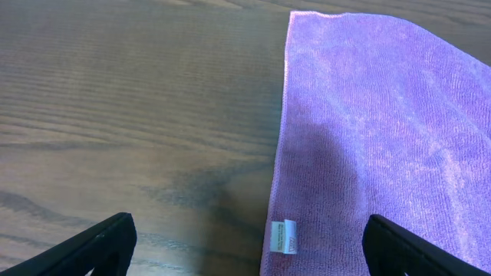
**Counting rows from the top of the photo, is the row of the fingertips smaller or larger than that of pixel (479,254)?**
smaller

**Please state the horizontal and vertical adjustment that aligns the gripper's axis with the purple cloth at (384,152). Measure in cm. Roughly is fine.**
right: 12 centimeters / down: 3 centimeters

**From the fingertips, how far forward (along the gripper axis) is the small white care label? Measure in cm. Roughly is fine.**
about 7 centimeters

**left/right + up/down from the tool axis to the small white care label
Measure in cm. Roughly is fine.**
right: 3 centimeters / down: 7 centimeters

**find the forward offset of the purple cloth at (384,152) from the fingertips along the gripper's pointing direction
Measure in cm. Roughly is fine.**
about 12 centimeters

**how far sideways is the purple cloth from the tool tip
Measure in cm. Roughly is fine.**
right: 12 centimeters

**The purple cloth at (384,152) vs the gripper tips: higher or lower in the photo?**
higher

